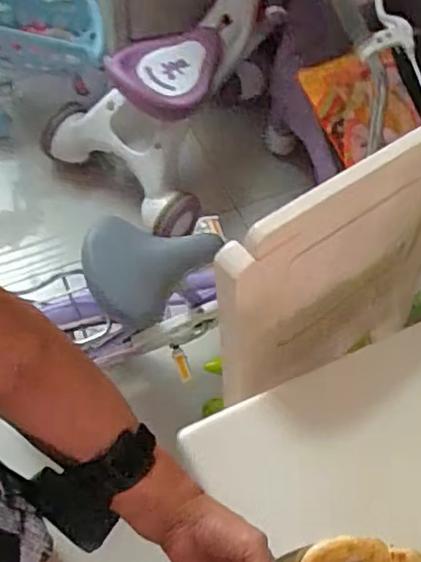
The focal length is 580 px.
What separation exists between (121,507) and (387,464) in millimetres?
297

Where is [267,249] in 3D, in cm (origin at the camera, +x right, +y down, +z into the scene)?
(5.4, -2.6, 54.6)

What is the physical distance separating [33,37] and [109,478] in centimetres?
125.8

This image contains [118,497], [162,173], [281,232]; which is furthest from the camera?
[162,173]

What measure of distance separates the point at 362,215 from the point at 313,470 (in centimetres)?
27.6

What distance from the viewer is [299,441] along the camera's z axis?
23.90 inches

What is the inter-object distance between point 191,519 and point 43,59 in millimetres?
1296

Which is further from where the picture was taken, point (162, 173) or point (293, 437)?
point (162, 173)

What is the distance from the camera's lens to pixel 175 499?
0.464 m

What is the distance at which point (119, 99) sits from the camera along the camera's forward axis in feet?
4.572

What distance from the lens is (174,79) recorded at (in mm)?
1410

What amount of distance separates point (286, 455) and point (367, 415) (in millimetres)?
101

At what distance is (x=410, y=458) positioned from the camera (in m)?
0.586

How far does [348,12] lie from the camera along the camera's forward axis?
0.969m

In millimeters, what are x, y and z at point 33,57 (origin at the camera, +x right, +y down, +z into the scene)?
(-386, -485, 1511)

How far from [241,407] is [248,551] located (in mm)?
182

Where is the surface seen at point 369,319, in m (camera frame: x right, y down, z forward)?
(0.227, 0.057, 0.809)

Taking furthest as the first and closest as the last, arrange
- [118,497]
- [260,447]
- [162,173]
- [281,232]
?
1. [162,173]
2. [260,447]
3. [281,232]
4. [118,497]

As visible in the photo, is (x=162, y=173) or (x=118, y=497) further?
(x=162, y=173)

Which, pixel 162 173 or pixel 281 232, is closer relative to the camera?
pixel 281 232

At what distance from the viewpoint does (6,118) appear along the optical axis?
152.8 centimetres

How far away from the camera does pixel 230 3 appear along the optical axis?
145.4 centimetres

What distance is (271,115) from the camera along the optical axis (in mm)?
1527
